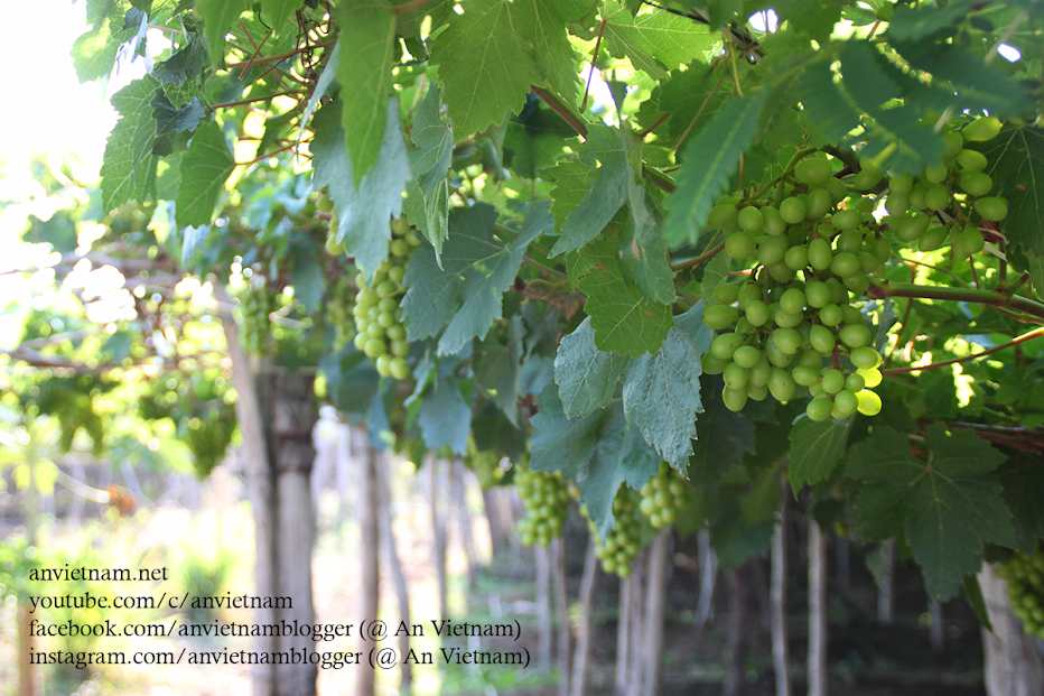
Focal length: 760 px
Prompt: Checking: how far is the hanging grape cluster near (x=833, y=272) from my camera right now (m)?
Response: Roughly 0.476 m.

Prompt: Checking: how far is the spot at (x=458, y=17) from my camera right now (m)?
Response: Roughly 0.472 m.

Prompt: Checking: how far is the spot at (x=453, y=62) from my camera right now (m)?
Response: Roughly 0.484 m.

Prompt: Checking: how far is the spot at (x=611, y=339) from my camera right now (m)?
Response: Roughly 0.507 m.

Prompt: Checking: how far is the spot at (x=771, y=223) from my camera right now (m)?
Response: Roughly 0.464 m.

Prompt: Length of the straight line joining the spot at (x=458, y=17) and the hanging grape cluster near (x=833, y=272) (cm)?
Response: About 28.5 cm apart.

